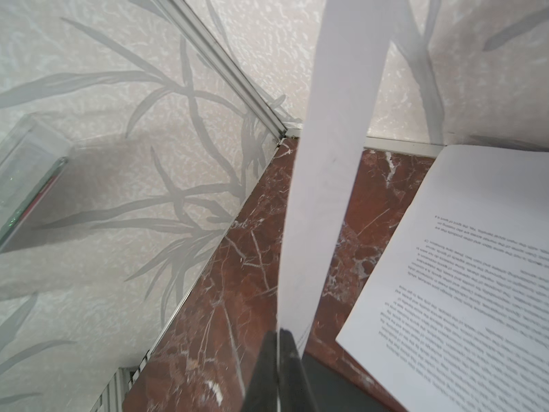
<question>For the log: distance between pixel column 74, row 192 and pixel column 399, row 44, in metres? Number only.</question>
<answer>0.585</answer>
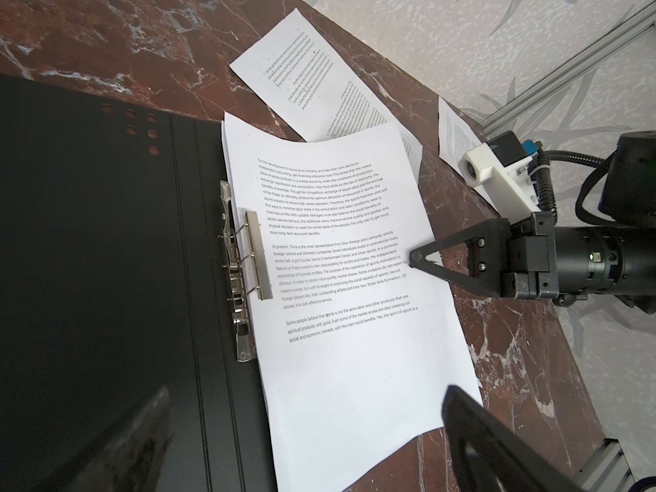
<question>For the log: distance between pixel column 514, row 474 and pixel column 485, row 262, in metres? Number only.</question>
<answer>0.227</answer>
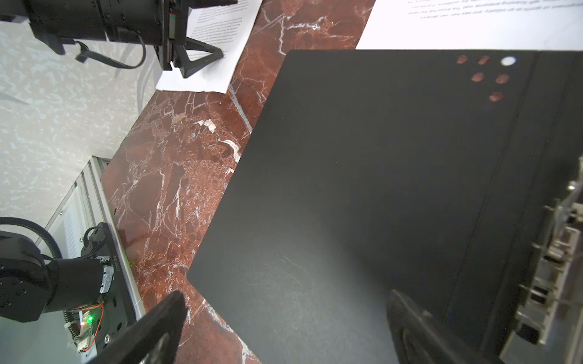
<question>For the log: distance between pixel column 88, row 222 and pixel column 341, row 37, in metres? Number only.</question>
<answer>0.545</answer>
